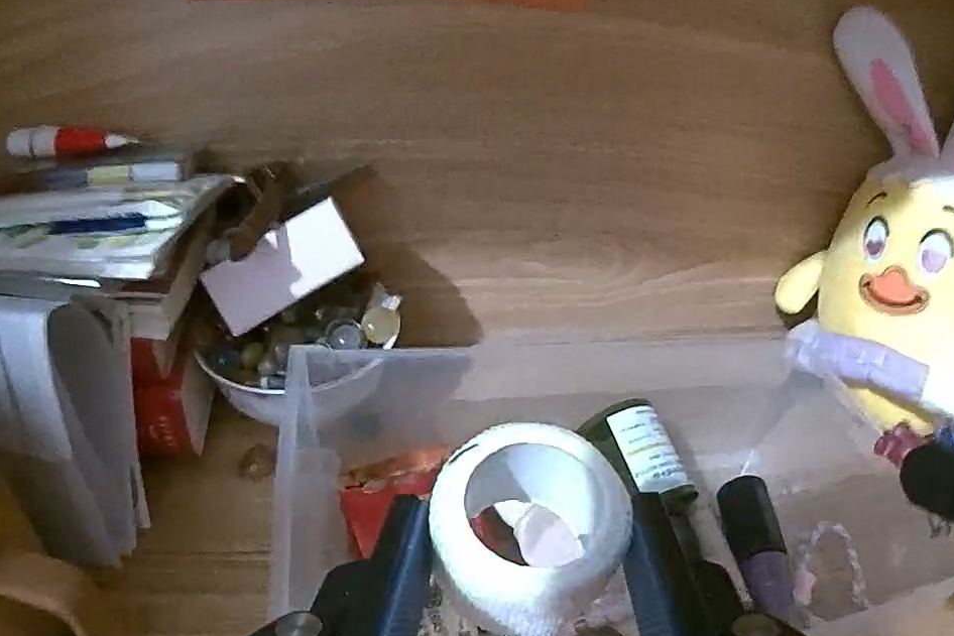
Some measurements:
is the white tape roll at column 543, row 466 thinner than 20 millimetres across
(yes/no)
No
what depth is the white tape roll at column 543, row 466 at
It's about 12.3 centimetres away.
